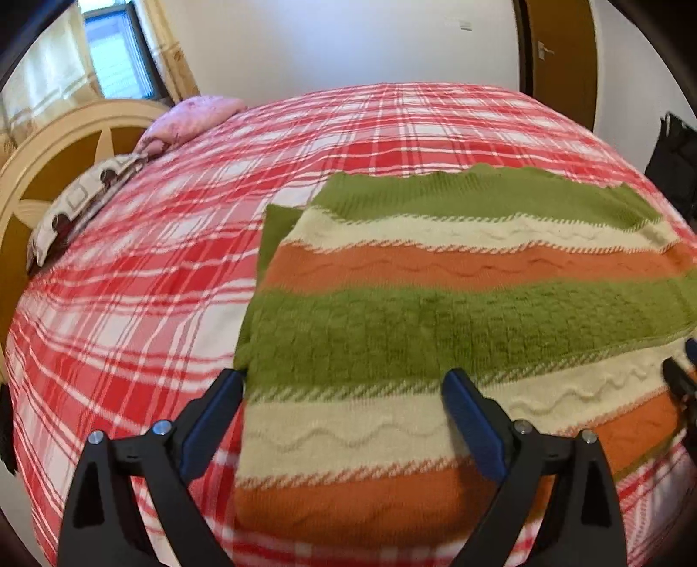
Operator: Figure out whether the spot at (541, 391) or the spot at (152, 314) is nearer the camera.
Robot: The spot at (541, 391).
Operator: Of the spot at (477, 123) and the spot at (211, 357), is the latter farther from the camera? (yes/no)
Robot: No.
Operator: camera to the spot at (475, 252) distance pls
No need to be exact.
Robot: 14 cm.
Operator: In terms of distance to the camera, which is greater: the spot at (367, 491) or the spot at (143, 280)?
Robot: The spot at (143, 280).
